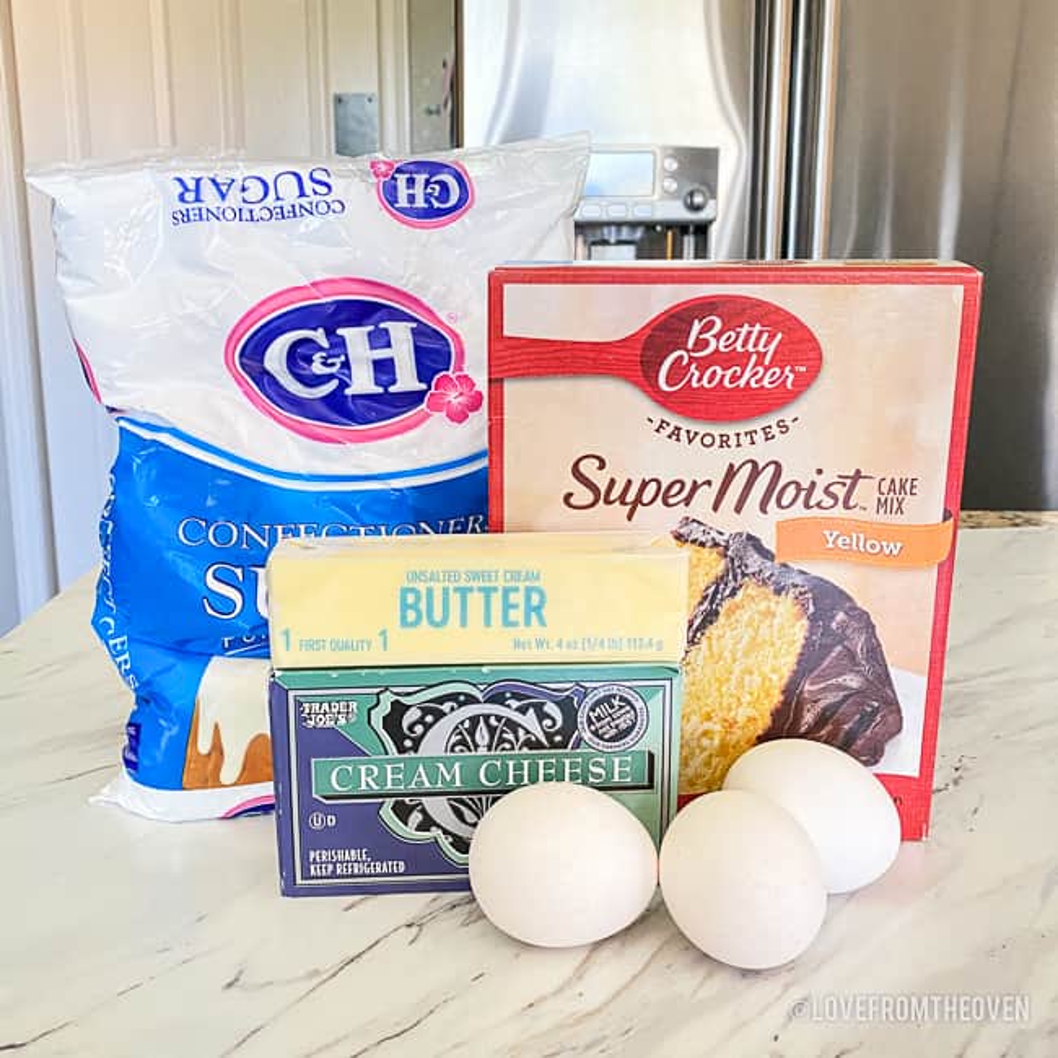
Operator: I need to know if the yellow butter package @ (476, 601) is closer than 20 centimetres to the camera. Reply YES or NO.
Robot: NO
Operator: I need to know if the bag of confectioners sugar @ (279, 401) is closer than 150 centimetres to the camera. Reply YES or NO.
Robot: YES
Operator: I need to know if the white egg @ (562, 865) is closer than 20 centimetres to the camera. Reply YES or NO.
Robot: NO
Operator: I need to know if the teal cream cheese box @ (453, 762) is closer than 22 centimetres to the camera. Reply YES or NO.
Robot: NO
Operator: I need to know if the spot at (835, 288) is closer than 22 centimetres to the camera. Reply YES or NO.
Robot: NO
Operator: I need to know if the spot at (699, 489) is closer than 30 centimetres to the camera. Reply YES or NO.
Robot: NO
